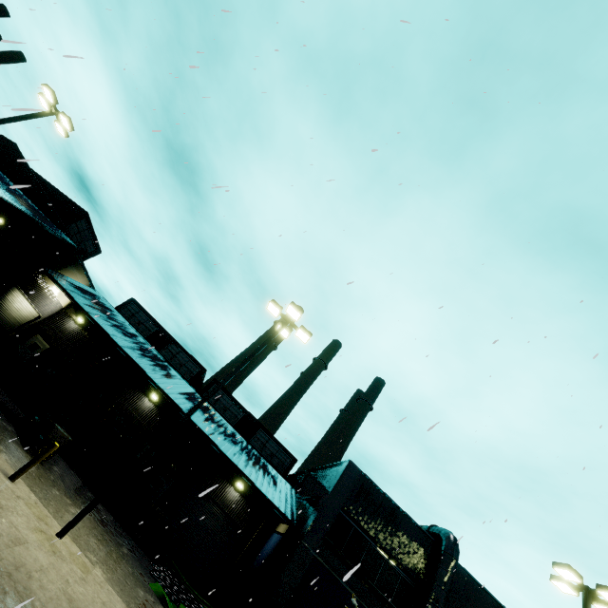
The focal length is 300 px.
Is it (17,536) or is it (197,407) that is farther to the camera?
(197,407)

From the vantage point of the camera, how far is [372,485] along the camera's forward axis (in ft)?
61.6

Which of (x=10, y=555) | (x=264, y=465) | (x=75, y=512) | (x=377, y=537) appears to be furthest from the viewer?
(x=264, y=465)

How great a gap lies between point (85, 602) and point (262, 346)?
8.24 metres

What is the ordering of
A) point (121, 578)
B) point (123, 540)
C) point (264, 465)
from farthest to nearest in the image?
point (264, 465)
point (123, 540)
point (121, 578)

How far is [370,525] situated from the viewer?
1761 cm

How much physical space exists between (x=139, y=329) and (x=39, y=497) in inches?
866

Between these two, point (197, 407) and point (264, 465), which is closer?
point (197, 407)

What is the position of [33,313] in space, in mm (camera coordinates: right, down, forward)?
(-21254, 784, 23906)

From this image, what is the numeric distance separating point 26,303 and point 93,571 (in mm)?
22111

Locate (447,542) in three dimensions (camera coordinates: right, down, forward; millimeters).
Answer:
(8293, 13766, 17516)

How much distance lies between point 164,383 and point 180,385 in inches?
115

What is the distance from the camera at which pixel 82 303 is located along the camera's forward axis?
2089 centimetres

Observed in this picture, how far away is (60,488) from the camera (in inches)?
468

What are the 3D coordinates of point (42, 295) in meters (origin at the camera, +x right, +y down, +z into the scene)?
(-19.90, -0.61, 23.11)

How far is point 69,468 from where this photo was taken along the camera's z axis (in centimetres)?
1558

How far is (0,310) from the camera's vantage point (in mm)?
21438

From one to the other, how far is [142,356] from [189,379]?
25.9ft

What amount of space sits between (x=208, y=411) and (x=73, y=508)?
11.9m

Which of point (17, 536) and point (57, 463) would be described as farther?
point (57, 463)

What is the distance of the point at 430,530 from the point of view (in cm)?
1920

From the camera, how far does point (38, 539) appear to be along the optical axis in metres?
7.12

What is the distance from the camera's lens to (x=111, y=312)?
83.0 ft
